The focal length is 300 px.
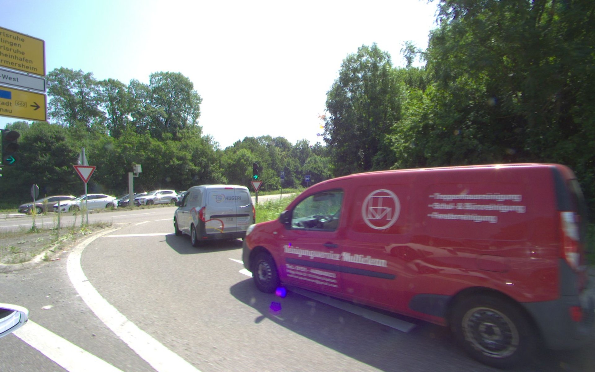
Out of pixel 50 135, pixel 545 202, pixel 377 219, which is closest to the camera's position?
pixel 545 202

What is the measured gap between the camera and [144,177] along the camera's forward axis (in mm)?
47096

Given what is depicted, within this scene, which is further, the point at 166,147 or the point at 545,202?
the point at 166,147

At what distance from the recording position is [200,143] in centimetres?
5741

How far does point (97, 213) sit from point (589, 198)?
25.1 meters

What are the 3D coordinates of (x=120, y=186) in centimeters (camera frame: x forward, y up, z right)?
(4671, 73, -2728)

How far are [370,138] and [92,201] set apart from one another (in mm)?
22517

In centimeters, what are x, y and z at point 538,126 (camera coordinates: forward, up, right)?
(1010, 207, 798)

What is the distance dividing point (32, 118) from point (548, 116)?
694 inches

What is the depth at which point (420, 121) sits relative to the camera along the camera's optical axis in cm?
1172

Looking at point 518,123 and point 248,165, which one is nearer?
point 518,123

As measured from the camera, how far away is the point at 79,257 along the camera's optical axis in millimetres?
7341

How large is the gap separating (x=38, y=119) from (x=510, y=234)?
1423cm

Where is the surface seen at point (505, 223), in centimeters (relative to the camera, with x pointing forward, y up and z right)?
(264, -27, 180)

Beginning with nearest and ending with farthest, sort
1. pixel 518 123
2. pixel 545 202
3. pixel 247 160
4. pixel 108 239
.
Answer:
pixel 545 202 < pixel 108 239 < pixel 518 123 < pixel 247 160

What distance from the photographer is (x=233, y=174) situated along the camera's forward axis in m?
63.9

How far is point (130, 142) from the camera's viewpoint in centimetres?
4792

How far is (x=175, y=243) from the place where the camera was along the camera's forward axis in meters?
9.46

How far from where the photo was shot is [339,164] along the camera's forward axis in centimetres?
1609

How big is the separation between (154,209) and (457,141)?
21.9 metres

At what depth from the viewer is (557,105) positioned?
10339mm

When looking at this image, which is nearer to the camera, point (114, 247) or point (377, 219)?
point (377, 219)

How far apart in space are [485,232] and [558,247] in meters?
0.50
